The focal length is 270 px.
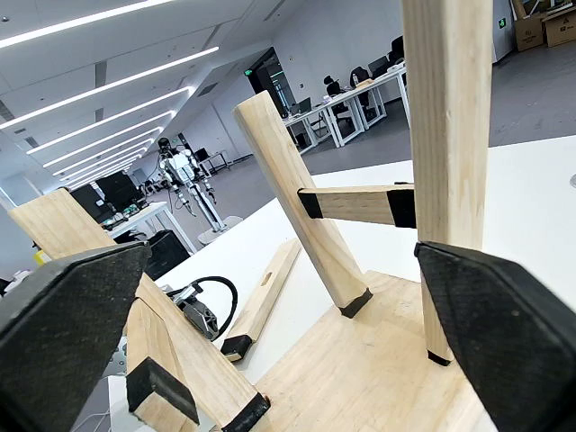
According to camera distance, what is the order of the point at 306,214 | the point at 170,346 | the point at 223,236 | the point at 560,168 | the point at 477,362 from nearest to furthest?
the point at 477,362, the point at 170,346, the point at 306,214, the point at 560,168, the point at 223,236

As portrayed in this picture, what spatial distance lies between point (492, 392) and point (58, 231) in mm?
277

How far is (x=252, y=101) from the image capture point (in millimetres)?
234

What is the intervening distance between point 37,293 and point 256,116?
8.41 inches

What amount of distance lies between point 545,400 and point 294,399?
204 mm

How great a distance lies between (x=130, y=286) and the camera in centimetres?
8.7

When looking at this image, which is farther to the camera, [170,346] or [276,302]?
[276,302]

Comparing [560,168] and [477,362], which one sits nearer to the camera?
[477,362]

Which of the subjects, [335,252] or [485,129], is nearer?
[485,129]

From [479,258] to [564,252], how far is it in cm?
27.4

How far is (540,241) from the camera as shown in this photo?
0.27 m

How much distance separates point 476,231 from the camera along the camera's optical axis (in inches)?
5.83

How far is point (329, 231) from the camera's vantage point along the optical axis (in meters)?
0.26

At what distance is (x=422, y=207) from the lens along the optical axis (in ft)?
0.49

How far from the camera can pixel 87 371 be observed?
68 millimetres

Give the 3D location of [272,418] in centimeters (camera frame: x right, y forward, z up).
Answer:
(-0.9, 21.9, -14.7)

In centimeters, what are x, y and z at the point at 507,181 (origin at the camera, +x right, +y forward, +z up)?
(30.7, 37.8, 7.3)

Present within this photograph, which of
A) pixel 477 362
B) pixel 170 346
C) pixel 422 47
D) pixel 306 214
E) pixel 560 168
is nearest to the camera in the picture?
pixel 477 362

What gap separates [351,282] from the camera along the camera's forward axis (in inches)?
10.36

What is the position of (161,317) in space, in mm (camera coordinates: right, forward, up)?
(-98, 219, -66)

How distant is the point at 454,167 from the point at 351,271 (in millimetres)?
149

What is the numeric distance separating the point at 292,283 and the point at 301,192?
201mm

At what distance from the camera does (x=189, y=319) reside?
9.38 inches
